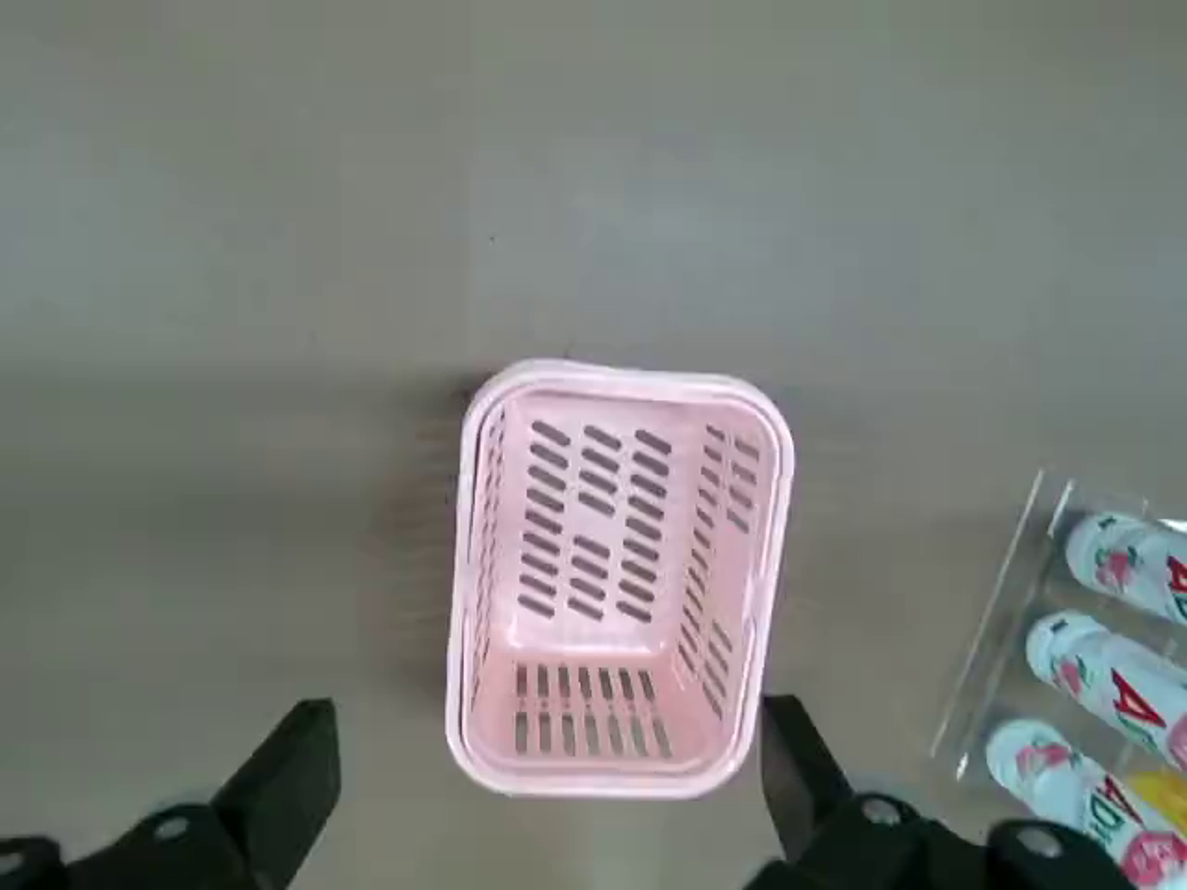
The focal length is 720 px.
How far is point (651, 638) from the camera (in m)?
0.610
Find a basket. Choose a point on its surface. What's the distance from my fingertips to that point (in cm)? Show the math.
Where the fingertips would meet: pixel (556, 699), depth ≈ 15.6 cm
Basket: pixel (612, 577), depth ≈ 59.8 cm
Ahead = object depth − fingertip depth = 59.8 − 15.6 = 44.2 cm
Right of the fingertips ≈ 2.3 cm
Down from the fingertips ≈ 5.3 cm
Total distance = √(ahead² + right² + down²) = √(44.2² + 2.3² + 5.3²) = 44.6 cm
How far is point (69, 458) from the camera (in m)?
0.537
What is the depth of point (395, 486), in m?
0.566
